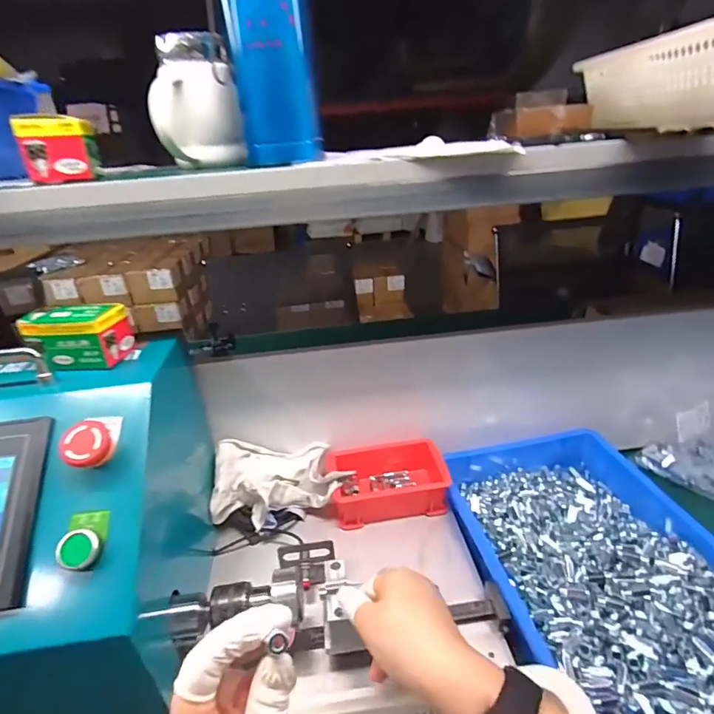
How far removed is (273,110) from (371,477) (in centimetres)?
46.6

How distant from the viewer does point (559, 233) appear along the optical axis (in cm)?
221.5

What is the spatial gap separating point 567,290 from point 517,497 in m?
1.720

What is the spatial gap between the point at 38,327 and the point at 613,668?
0.616 meters

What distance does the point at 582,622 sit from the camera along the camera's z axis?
43.8 cm

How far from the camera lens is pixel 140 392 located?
1.371 feet

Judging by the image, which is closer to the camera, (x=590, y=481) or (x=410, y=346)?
(x=590, y=481)

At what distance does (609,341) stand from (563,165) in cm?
33.8

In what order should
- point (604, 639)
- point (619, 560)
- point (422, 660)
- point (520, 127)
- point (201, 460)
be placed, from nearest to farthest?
point (422, 660)
point (604, 639)
point (619, 560)
point (520, 127)
point (201, 460)

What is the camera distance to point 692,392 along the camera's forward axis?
24.47 inches

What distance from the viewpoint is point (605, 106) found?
56.9 cm

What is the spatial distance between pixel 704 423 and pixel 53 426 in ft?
2.497

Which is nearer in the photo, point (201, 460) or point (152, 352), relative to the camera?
point (152, 352)

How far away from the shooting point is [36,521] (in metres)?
0.358

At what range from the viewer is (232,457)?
603 mm

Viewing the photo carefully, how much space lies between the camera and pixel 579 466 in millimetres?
667

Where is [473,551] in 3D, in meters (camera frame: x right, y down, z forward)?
(0.133, 0.223, 0.515)

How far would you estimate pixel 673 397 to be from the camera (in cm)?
63.7

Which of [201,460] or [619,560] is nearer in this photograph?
[619,560]

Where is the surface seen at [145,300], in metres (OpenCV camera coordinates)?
(-0.967, -0.259, 2.061)

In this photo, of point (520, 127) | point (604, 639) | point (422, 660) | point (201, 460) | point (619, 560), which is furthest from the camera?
point (201, 460)

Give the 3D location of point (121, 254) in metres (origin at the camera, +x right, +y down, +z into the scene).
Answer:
(-1.236, -0.538, 2.363)

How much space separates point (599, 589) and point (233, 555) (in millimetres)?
409
